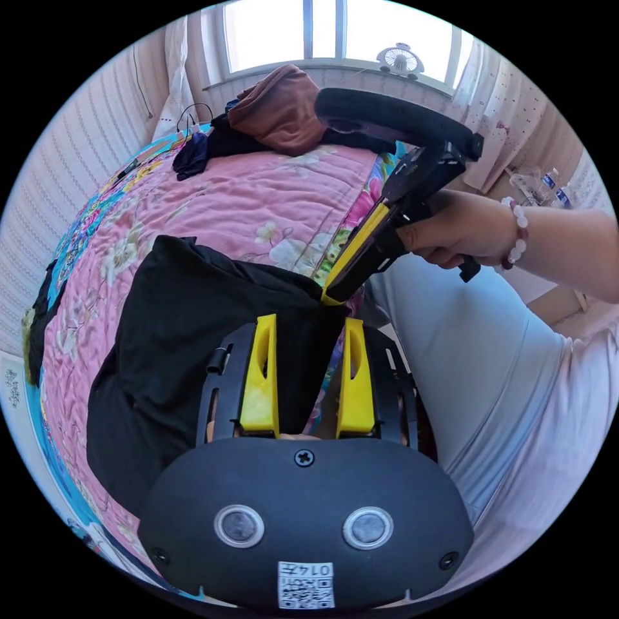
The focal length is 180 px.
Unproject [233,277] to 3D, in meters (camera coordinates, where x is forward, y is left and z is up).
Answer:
(0.194, 0.089, 0.043)

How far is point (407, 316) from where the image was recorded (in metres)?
0.223

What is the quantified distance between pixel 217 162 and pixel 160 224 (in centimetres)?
25.2

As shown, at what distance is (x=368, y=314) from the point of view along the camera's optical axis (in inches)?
13.52

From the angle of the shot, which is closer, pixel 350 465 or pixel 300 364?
pixel 350 465

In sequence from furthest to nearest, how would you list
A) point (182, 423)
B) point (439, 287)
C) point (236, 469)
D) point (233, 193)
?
point (233, 193) → point (439, 287) → point (182, 423) → point (236, 469)

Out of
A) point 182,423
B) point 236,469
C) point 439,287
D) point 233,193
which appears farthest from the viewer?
point 233,193

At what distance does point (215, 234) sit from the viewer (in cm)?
23.9

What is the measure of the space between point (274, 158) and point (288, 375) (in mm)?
464

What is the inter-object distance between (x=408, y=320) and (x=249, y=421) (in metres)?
0.226

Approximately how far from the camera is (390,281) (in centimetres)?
25.1

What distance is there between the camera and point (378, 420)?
0.202ft

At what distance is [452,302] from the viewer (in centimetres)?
17.3

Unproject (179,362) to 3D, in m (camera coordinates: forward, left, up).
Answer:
(0.169, 0.149, -0.054)

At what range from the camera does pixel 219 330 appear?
18.1 centimetres

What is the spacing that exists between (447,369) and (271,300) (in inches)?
8.54

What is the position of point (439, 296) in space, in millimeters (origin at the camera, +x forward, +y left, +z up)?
(188, -156, 22)

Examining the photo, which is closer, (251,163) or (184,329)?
(184,329)

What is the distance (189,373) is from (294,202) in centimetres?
28.9

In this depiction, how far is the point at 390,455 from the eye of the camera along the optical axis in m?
0.044

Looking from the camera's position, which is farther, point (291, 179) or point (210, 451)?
point (291, 179)

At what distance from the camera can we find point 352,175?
0.317m

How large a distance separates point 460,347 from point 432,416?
0.104m
